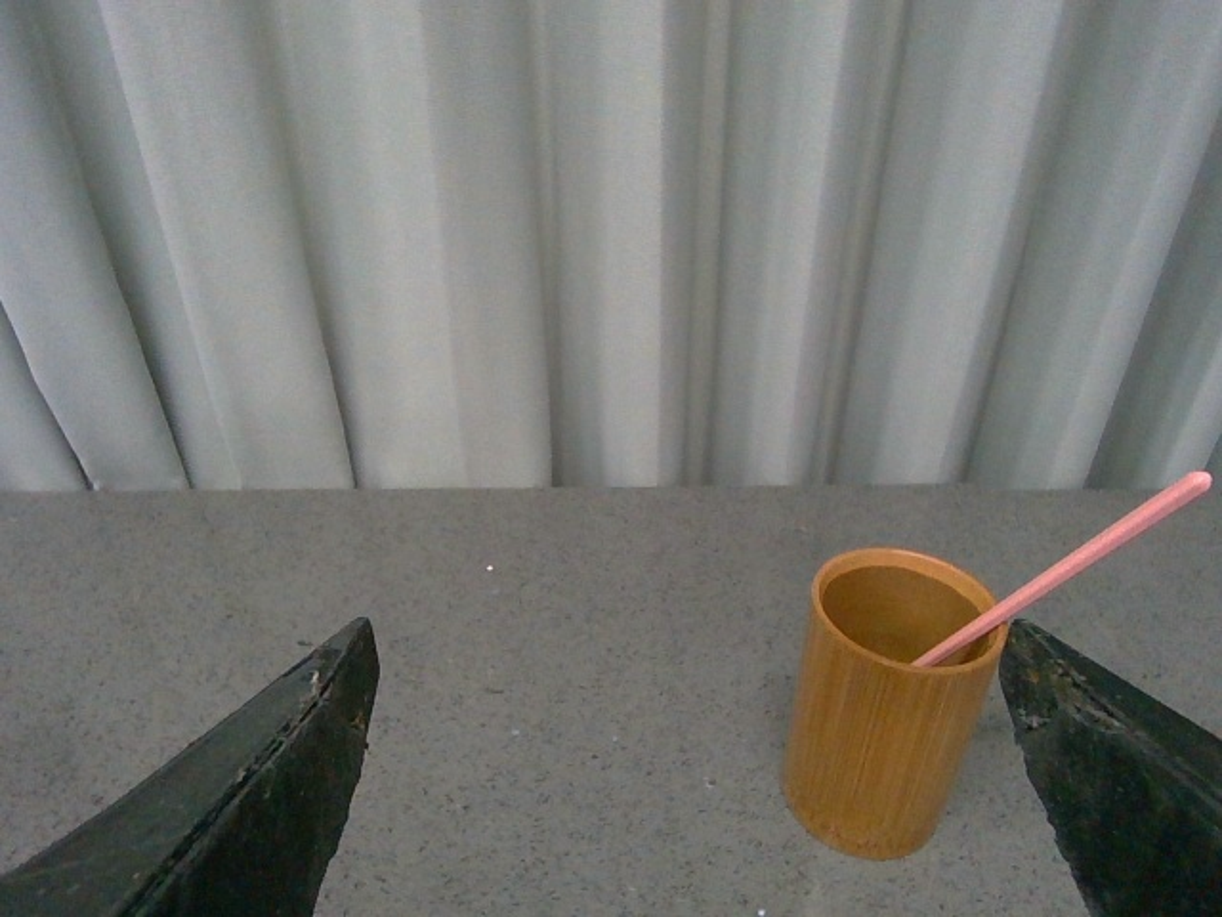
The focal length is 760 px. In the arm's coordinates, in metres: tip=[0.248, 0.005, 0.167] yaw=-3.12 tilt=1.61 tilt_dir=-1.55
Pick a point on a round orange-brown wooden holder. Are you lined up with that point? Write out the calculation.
Round orange-brown wooden holder: at (881, 730)
Where the gripper would land if lowered vertically: below the picture
Error right in the picture ≈ 0.102 m
Error up in the picture ≈ 0.158 m
Picture right, in the arm's axes = (cos(yaw), sin(yaw)) = (cos(-3.12), sin(-3.12)) = (-1.000, -0.022)
Picture up, in the arm's axes = (-sin(yaw), cos(yaw)) = (0.022, -1.000)
Move = error right × picture right + error up × picture up = 0.102 × (-1.000, -0.022) + 0.158 × (0.022, -1.000) = (-0.099, -0.160) m
New position = tip + move = (0.248, 0.005) + (-0.099, -0.160) = (0.149, -0.155) m
Distance to move = √((-0.099)² + (-0.160)²) = 0.188 m
Lined up (within 0.02 m)? 0.188 ≥ 0.02, so no
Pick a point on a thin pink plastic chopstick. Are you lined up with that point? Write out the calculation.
Thin pink plastic chopstick: at (1041, 587)
Where the gripper would land if lowered vertically: below the picture
Error right in the picture ≈ 0.164 m
Error up in the picture ≈ 0.172 m
Picture right, in the arm's axes = (cos(yaw), sin(yaw)) = (cos(-3.12), sin(-3.12)) = (-1.000, -0.022)
Picture up, in the arm's axes = (-sin(yaw), cos(yaw)) = (0.022, -1.000)
Move = error right × picture right + error up × picture up = 0.164 × (-1.000, -0.022) + 0.172 × (0.022, -1.000) = (-0.160, -0.176) m
New position = tip + move = (0.248, 0.005) + (-0.160, -0.176) = (0.088, -0.171) m
Distance to move = √((-0.160)² + (-0.176)²) = 0.238 m
Lined up (within 0.02 m)? 0.238 ≥ 0.02, so no
